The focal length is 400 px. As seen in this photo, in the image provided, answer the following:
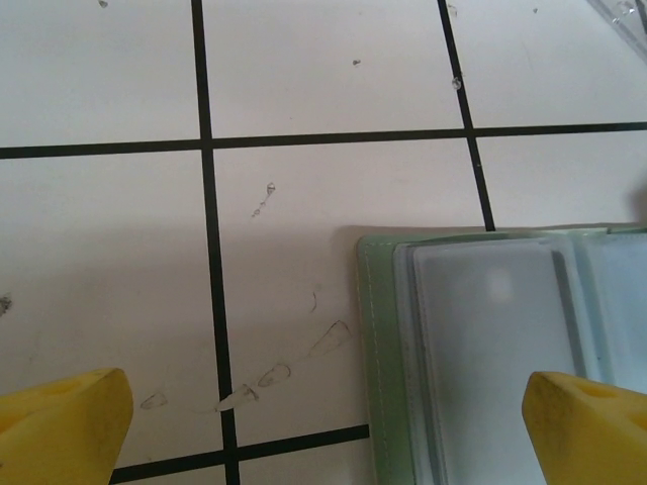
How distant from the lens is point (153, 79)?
13.9cm

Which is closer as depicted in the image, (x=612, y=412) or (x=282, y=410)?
(x=612, y=412)

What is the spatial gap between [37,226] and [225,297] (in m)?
0.062

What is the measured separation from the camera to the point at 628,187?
163 mm

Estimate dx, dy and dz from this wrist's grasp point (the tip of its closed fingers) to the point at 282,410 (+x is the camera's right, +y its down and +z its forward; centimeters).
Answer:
(-1.3, 1.7, 3.0)

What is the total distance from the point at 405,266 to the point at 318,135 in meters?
0.056

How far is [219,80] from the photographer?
143 millimetres

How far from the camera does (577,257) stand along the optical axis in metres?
0.146

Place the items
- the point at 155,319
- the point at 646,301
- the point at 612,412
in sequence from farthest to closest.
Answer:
the point at 646,301, the point at 155,319, the point at 612,412

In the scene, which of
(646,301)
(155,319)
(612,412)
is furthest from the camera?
(646,301)

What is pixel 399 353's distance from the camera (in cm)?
12.9

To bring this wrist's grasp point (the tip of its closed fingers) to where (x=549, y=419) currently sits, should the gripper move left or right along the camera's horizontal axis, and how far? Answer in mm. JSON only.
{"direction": "right", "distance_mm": 47}

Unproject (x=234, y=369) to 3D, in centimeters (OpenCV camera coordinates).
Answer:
(-2.7, 3.9, 12.4)

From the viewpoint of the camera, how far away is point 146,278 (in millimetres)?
125

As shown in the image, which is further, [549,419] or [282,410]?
[282,410]

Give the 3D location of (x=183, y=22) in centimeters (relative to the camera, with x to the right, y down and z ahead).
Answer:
(-5.1, -8.2, 14.6)

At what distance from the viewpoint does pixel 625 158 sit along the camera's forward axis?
166mm

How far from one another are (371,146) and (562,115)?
8.6 cm

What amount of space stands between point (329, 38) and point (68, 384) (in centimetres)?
14.2

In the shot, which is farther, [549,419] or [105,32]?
[105,32]

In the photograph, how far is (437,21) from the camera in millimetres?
165

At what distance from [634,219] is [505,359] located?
0.280 feet

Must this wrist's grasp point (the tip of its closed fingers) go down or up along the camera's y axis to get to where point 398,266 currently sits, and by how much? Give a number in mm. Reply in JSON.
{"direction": "up", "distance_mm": 27}

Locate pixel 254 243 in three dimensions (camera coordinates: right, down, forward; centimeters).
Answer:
(-2.2, -0.1, 13.3)

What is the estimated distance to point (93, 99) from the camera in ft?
0.440

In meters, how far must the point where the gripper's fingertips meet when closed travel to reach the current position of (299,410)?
0.036

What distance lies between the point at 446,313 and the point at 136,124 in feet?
0.400
